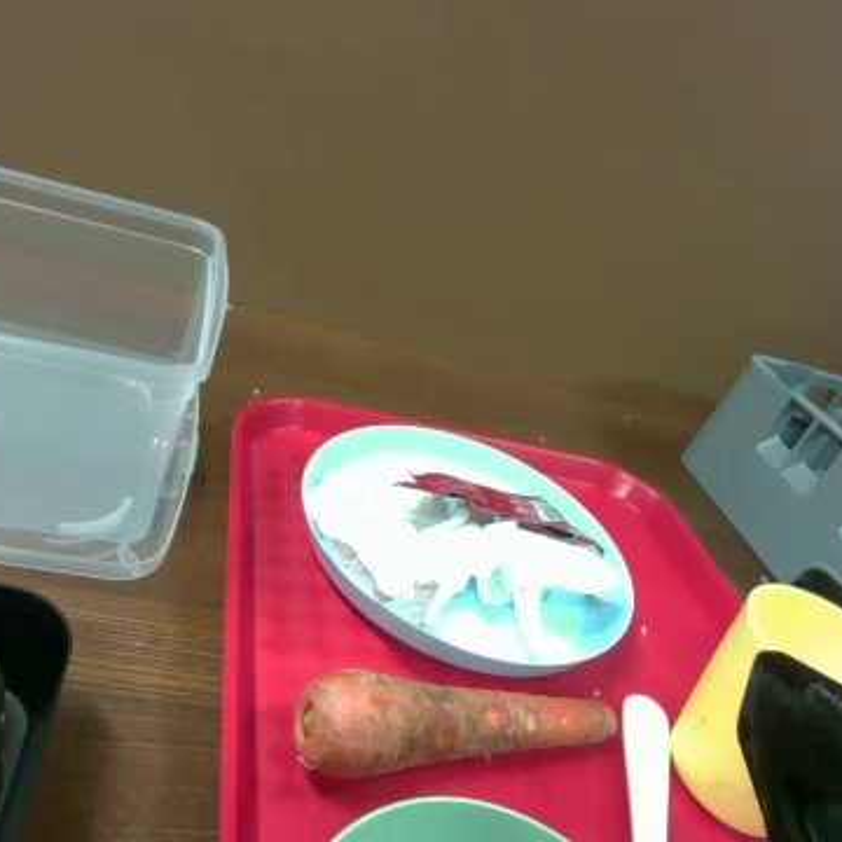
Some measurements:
To guard the white spoon at [646, 723] against a sideways collision with the carrot at [382, 723], on which side of the white spoon at [646, 723] should a bumper go, right or left? -> left
Suppose a half-photo thumbnail must include the white spoon at [646, 723]. Which half, left or right, should it show? -> right
If this photo were printed and then turned round through a full circle, which side would the cup at [791, 623] be on, right or left? -> right
Should a rope on the cup at [791, 623] be pulled rightwards to centre it in the frame? -> no
